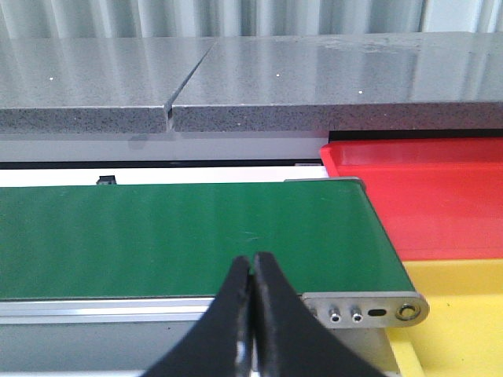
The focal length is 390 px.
Looking at this image, which object is closer to the gripper's fingertips: the yellow tray near x=458, y=342 or the red tray near x=435, y=188? -> yellow tray
With respect to the green conveyor belt near x=142, y=239, is the red tray near x=435, y=188 on the right or the left as seen in the photo? -> right
Image-space vertical direction of the yellow tray near x=458, y=342 relative to the green conveyor belt near x=142, y=239: up or down? -> down
Would a 8.7 centimetres forward shift leave the gripper's fingertips beyond the green conveyor belt near x=142, y=239? True or false? -> False
